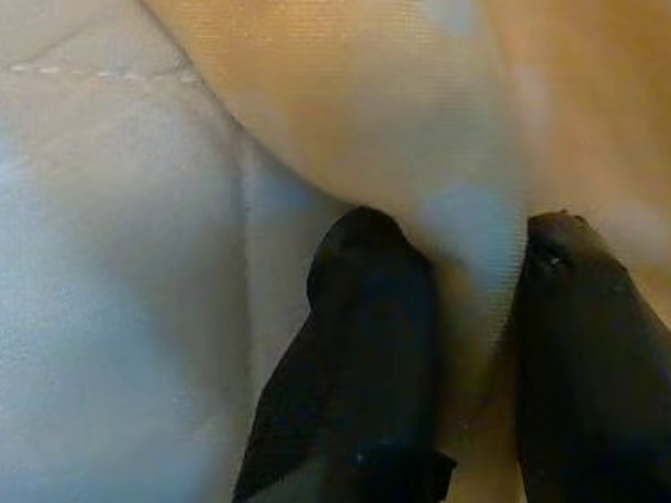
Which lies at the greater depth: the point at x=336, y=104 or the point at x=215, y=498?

The point at x=215, y=498.

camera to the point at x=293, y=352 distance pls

Roughly 68 millimeters.

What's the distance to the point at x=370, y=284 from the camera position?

Roughly 67 millimeters.

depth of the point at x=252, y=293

Roughly 91 millimeters.

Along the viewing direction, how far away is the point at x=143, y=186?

Roughly 85 millimeters.

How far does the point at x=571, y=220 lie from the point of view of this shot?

Roughly 78 millimeters.

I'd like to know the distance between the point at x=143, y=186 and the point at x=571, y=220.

Roughly 48 millimeters.

